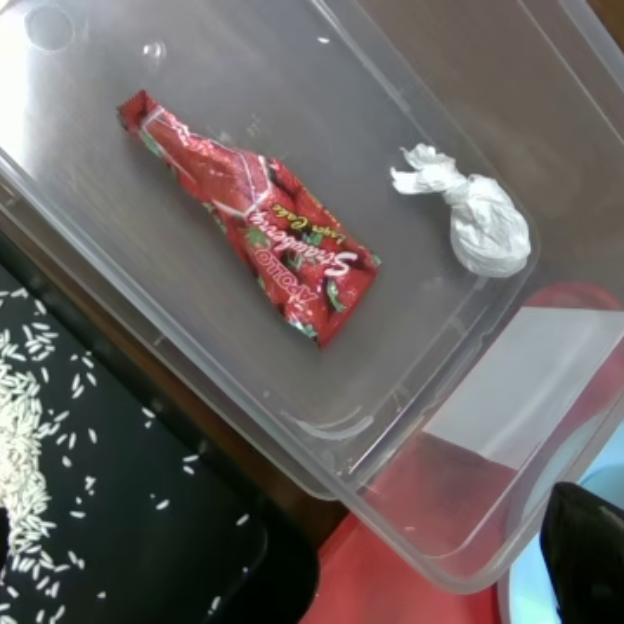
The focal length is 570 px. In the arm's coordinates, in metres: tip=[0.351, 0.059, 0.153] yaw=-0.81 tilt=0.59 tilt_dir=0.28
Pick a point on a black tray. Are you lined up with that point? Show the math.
Black tray: at (175, 557)
Spot straight below the gripper: (164, 412)
Offset right in the image ≈ 0.007 m
Offset up in the image ≈ -0.064 m
Image right, in the arm's axes = (cos(yaw), sin(yaw)) = (cos(-0.81), sin(-0.81)) = (0.689, -0.724)
Image up, in the arm's axes = (-sin(yaw), cos(yaw)) = (0.724, 0.689)
Move = offset right × image right + offset up × image up = 0.007 × (0.689, -0.724) + (-0.064) × (0.724, 0.689) = (-0.042, -0.049) m
New position = tip + move = (0.351, 0.059) + (-0.042, -0.049) = (0.309, 0.010) m
Length of the move = √((-0.042)² + (-0.049)²) = 0.065 m
Lined up (within 0.02 m)? 0.065 ≥ 0.02, so no
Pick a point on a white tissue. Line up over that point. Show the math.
White tissue: at (491, 245)
Spot straight below the gripper: (164, 412)
Offset right in the image ≈ 0.149 m
Offset up in the image ≈ 0.079 m
Image right, in the arm's axes = (cos(yaw), sin(yaw)) = (cos(-0.81), sin(-0.81)) = (0.689, -0.724)
Image up, in the arm's axes = (-sin(yaw), cos(yaw)) = (0.724, 0.689)
Move = offset right × image right + offset up × image up = 0.149 × (0.689, -0.724) + 0.079 × (0.724, 0.689) = (0.160, -0.053) m
New position = tip + move = (0.351, 0.059) + (0.160, -0.053) = (0.511, 0.006) m
Length of the move = √(0.160² + (-0.053)²) = 0.169 m
Lined up before the move (within 0.02 m)? 0.169 ≥ 0.02, so no
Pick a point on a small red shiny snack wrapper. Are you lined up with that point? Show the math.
Small red shiny snack wrapper: at (314, 267)
Spot straight below the gripper: (164, 412)
Offset right in the image ≈ 0.066 m
Offset up in the image ≈ 0.066 m
Image right, in the arm's axes = (cos(yaw), sin(yaw)) = (cos(-0.81), sin(-0.81)) = (0.689, -0.724)
Image up, in the arm's axes = (-sin(yaw), cos(yaw)) = (0.724, 0.689)
Move = offset right × image right + offset up × image up = 0.066 × (0.689, -0.724) + 0.066 × (0.724, 0.689) = (0.093, -0.002) m
New position = tip + move = (0.351, 0.059) + (0.093, -0.002) = (0.444, 0.057) m
Length of the move = √(0.093² + (-0.002)²) = 0.093 m
Lined up (within 0.02 m)? 0.093 ≥ 0.02, so no
